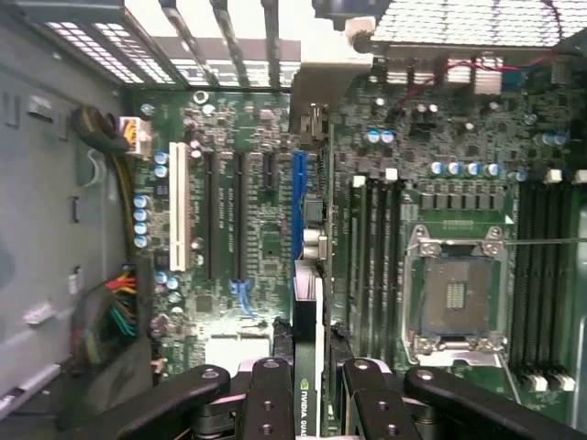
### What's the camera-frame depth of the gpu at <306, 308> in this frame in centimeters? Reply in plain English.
From the viewpoint of this photo, the gpu at <306, 308> is 13.2 cm away.

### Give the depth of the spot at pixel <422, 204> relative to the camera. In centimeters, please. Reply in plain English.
Along the camera's viewing axis, the spot at pixel <422, 204> is 25.2 cm out.

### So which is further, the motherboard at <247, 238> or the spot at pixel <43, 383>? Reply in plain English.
As for the motherboard at <247, 238> and the spot at pixel <43, 383>, the farther away is the motherboard at <247, 238>.

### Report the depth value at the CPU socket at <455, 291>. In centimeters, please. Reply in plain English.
The CPU socket at <455, 291> is at a depth of 26.2 cm.

